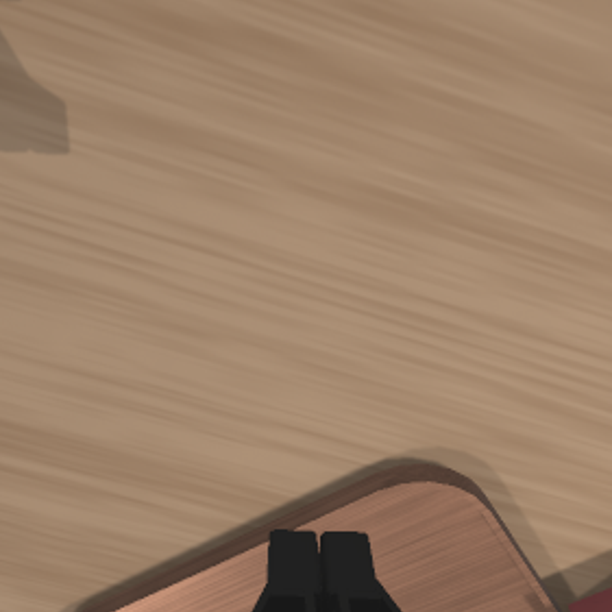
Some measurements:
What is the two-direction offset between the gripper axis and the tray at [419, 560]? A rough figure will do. right by 5 centimeters, down by 11 centimeters
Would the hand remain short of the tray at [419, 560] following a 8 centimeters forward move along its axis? yes
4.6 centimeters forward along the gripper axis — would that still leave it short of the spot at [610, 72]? yes
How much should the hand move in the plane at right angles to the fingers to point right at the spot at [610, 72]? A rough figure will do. right by 8 centimeters, up by 7 centimeters
